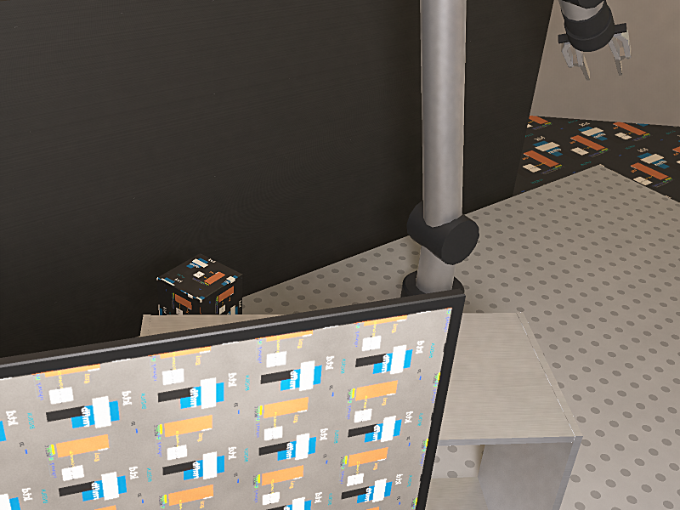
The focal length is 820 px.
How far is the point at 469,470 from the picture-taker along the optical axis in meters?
1.012

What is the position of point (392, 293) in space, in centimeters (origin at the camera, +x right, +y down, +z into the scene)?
(8.5, 6.3, 132.0)

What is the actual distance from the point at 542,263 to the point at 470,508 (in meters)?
0.589

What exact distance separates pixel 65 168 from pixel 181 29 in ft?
0.899

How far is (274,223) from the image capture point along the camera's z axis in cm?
155.8

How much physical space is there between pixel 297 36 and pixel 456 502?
0.814m

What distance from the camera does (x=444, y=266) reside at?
4.053ft

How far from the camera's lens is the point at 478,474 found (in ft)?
3.245

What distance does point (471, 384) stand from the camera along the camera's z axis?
758 millimetres

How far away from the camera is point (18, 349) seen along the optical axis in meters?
1.328

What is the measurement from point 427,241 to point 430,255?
2.9cm

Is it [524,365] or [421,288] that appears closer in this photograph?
[524,365]

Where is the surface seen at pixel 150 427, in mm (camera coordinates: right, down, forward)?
(-115, 105, 494)

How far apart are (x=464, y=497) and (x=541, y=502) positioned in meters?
0.189

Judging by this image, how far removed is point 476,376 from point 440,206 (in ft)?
1.450

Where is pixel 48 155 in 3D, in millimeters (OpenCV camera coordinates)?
(-429, -146, 1202)

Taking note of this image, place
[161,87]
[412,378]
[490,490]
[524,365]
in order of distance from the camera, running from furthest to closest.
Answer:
[161,87], [490,490], [524,365], [412,378]

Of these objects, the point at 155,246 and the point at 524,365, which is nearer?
the point at 524,365

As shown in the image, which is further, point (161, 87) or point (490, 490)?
point (161, 87)

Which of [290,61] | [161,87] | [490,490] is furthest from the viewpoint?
[290,61]

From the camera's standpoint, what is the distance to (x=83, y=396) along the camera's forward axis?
18.30 inches

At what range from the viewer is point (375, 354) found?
52.5cm

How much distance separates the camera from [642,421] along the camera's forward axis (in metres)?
1.109
